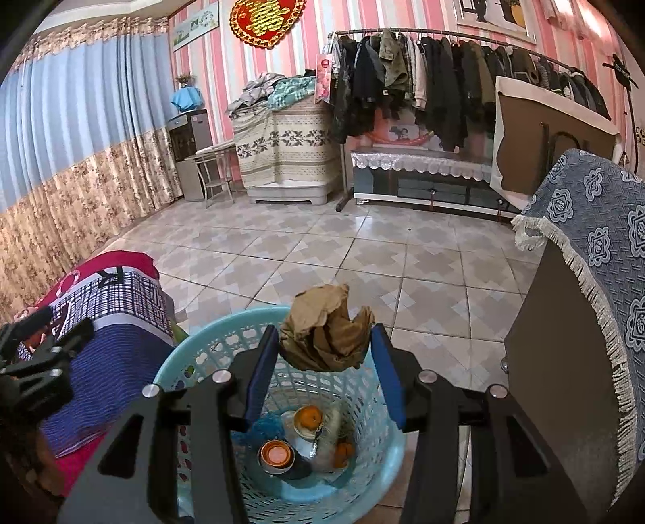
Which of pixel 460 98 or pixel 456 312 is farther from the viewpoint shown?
pixel 460 98

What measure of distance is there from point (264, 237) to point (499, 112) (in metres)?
1.607

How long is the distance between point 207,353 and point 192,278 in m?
1.126

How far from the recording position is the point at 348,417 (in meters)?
0.314

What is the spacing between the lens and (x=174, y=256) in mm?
1464

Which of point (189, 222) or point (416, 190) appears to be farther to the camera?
point (189, 222)

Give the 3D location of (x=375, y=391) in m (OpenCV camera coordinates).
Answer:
(0.052, 0.127, 0.222)

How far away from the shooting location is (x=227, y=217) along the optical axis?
74.52 inches

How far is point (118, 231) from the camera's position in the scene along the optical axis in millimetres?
1946

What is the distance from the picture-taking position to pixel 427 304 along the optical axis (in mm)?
922

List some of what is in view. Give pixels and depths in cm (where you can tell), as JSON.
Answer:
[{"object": "jar", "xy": [278, 455], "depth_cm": 26.0}, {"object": "blanket", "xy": [112, 331]}, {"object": "crumpled brown paper", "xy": [326, 333], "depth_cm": 11.1}, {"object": "basket", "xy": [192, 358], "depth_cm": 24.0}, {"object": "tiled floor", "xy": [362, 258], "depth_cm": 122.9}]

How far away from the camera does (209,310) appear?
100.2cm

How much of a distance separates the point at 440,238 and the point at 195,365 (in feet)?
4.557

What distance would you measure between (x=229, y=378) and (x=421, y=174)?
174.2cm

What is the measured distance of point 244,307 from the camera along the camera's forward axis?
3.298ft

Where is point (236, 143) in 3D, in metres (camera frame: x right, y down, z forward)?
(-0.718, -0.995, 1.779)

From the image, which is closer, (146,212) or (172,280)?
(172,280)

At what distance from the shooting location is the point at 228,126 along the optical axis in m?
2.186
